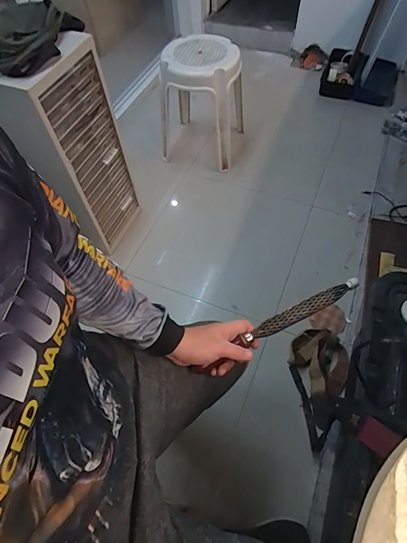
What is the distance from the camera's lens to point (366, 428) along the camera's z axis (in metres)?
0.664

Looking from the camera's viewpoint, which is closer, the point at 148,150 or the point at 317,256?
the point at 317,256

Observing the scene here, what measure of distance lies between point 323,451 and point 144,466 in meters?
0.700

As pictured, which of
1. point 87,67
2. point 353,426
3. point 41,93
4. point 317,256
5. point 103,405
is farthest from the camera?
point 317,256

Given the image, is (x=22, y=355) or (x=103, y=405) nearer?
(x=22, y=355)

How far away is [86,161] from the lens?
110.5 cm

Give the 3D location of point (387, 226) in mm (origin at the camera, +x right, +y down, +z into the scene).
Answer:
(758, -187, 1411)

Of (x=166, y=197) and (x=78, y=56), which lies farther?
(x=166, y=197)

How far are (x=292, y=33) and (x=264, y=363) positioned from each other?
1960 millimetres

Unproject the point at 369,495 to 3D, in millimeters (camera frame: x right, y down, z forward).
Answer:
(146, 197, 302)

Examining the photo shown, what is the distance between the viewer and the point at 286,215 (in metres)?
1.491

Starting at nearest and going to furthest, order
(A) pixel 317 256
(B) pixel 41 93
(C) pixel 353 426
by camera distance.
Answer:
(C) pixel 353 426, (B) pixel 41 93, (A) pixel 317 256

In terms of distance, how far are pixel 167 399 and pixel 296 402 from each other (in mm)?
651

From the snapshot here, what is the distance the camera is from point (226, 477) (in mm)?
991

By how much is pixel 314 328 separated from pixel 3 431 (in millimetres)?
1095

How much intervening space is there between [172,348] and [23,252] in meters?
0.358

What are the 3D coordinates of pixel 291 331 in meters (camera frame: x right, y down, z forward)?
(0.304, 0.206, 1.181)

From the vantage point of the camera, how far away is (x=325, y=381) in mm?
1109

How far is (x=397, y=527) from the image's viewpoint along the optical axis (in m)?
0.277

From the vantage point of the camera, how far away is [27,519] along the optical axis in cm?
26.2

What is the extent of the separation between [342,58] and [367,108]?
44.1 centimetres

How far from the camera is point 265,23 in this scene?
2.075 meters

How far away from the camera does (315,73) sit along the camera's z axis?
2103 millimetres
